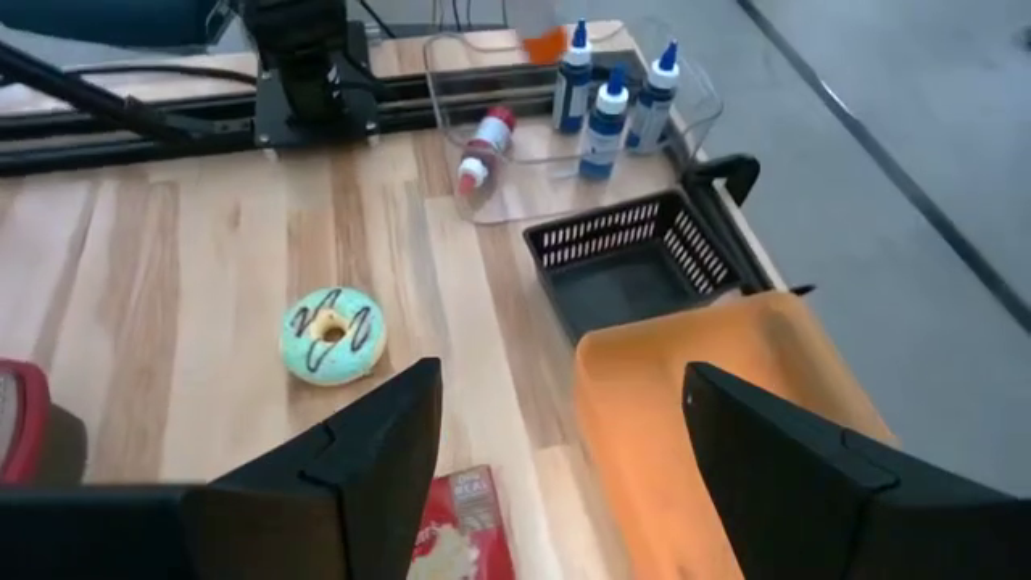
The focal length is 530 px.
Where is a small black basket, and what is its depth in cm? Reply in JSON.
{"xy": [632, 260], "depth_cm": 49.9}
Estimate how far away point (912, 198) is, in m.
1.81
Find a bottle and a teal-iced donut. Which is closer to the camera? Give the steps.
Bottle: at (650, 115), depth ≈ 53.1 cm
Teal-iced donut: at (334, 331), depth ≈ 42.4 cm
Compare the depths: 42.4 < 53.1
Closer: teal-iced donut
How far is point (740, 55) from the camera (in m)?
2.26
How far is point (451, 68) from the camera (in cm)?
62.6
